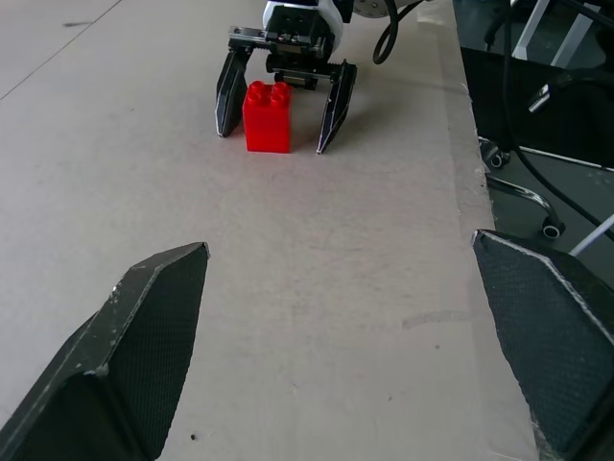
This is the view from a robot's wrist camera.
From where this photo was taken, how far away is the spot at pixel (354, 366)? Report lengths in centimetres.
16.8 centimetres

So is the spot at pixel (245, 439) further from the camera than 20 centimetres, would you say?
No

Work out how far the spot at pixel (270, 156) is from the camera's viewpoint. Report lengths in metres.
0.259 metres

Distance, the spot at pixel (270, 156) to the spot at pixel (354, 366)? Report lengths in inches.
6.0 inches

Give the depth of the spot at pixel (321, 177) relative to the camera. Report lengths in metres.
0.249 metres

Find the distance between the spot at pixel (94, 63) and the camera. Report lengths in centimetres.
33.2 centimetres

